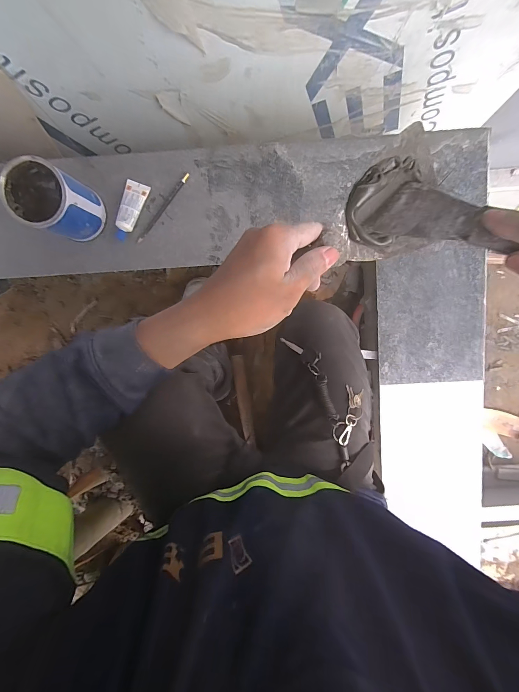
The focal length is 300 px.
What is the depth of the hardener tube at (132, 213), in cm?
55.6
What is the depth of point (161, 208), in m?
0.560
